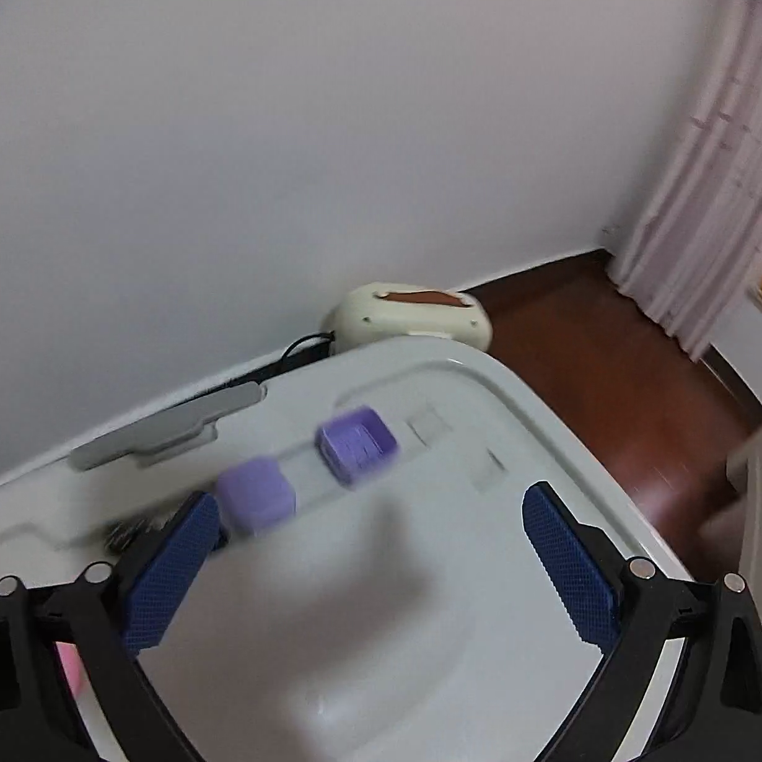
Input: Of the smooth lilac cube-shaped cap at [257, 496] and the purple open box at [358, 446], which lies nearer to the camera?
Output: the smooth lilac cube-shaped cap
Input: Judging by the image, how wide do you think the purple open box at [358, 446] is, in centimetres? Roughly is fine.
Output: about 4 centimetres
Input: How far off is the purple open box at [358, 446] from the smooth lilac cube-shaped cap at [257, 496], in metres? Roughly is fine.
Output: about 0.05 metres
